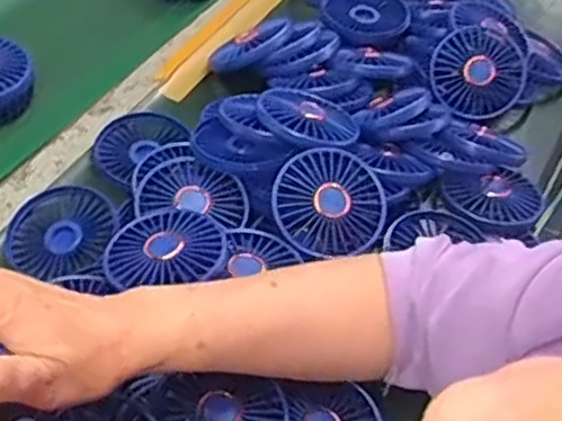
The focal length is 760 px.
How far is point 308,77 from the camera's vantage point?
0.691 meters

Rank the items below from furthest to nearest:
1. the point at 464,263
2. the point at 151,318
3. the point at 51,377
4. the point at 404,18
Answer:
the point at 404,18, the point at 464,263, the point at 151,318, the point at 51,377

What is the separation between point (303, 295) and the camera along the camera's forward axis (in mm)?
457

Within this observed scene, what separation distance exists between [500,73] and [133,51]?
1.228ft

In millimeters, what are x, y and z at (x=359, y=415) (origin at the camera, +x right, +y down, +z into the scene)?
(52, 136, 507)

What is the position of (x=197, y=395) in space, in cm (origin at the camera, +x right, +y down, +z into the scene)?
(-5.3, 11.8, 48.3)

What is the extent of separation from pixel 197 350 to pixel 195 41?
1.365 ft

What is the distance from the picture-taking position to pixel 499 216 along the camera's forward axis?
0.642m

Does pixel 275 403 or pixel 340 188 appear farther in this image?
pixel 340 188

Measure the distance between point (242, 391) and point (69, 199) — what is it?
0.715 feet

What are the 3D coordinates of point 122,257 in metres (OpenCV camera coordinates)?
(-0.112, 0.033, 0.536)

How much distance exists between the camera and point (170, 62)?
0.731m

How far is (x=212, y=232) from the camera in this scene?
0.553 meters

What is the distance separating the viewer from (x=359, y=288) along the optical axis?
1.570ft

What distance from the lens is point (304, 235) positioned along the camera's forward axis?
586 mm

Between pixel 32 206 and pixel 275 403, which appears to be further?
pixel 32 206

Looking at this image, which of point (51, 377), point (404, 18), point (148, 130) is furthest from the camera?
point (404, 18)

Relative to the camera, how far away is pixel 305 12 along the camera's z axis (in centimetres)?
79.7

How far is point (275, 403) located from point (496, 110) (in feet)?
1.226

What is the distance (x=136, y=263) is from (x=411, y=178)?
0.775ft

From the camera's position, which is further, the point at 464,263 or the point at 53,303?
the point at 464,263

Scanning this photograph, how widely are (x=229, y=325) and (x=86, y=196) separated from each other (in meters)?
0.225

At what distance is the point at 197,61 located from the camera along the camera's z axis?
0.727 m
